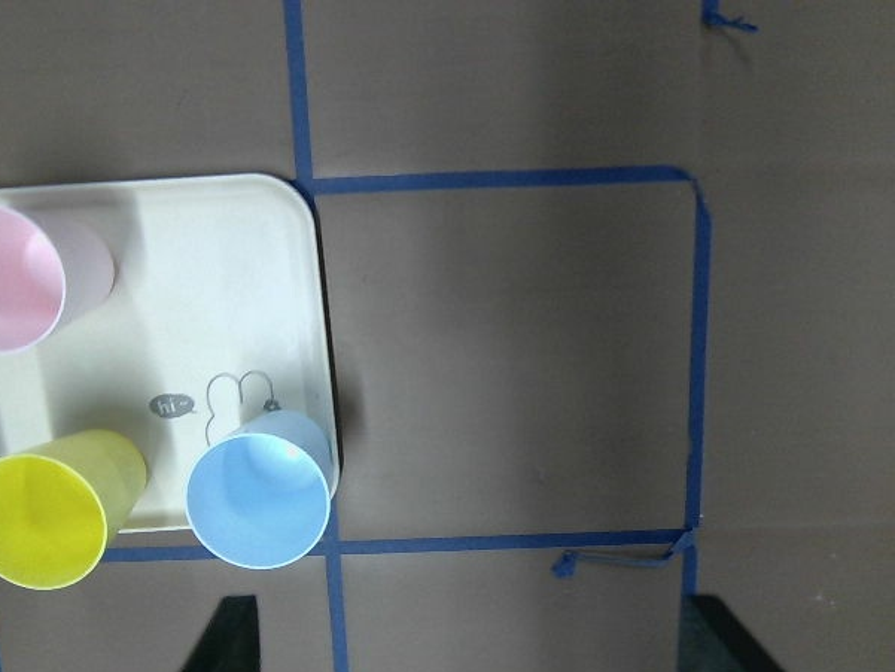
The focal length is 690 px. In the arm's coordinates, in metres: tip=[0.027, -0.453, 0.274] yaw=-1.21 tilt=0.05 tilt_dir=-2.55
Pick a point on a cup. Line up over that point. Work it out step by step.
Cup: at (46, 507)
Where the gripper would land: (440, 380)
Gap right in the picture ≈ -0.239 m
Gap up in the picture ≈ -0.066 m
Picture right, in the arm's axes = (cos(yaw), sin(yaw)) = (cos(-1.21), sin(-1.21)) = (0.353, -0.936)
Picture up, in the arm's axes = (-sin(yaw), cos(yaw)) = (0.936, 0.353)
Move = gap right × picture right + gap up × picture up = -0.239 × (0.353, -0.936) + (-0.066) × (0.936, 0.353) = (-0.146, 0.200) m
Target = tip + move = (0.027, -0.453) + (-0.146, 0.200) = (-0.119, -0.253) m
Distance to move = √((-0.146)² + 0.200²) = 0.248 m
Lined up before moving (within 0.02 m)? 0.248 ≥ 0.02, so no
